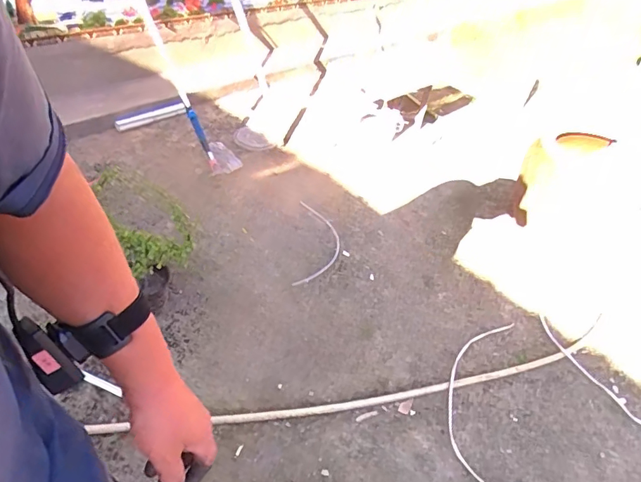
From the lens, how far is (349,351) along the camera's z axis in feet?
4.816

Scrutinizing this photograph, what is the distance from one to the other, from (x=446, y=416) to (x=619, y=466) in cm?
46.0

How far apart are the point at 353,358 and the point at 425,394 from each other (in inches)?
9.35

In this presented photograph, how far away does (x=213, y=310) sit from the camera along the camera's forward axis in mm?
1549

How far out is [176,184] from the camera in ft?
6.840

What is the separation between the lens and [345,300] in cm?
160.7

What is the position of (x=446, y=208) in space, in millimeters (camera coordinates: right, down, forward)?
(549, -139, 2015)

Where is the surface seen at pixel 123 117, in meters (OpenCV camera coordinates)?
(-0.936, -0.588, 2.199)

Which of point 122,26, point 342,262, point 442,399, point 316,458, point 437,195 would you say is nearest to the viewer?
point 316,458

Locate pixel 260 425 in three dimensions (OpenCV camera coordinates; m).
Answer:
(-0.163, 0.501, 1.258)

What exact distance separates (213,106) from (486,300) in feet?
6.141

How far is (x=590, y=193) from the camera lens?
5.263 feet

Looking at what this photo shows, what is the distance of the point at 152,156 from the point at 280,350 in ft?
4.128

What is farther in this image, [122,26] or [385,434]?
[122,26]

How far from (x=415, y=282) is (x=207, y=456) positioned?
4.311 feet

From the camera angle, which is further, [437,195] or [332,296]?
[437,195]

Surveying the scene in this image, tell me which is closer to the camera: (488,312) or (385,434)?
(385,434)

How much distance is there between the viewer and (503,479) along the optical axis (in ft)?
3.941

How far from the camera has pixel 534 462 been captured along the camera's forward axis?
1.235 meters

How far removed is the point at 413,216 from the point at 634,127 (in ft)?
2.751

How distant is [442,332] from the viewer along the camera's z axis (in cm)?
153.0

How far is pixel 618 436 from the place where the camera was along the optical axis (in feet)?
4.240

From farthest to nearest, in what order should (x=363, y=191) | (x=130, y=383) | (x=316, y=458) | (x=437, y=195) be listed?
(x=363, y=191), (x=437, y=195), (x=316, y=458), (x=130, y=383)
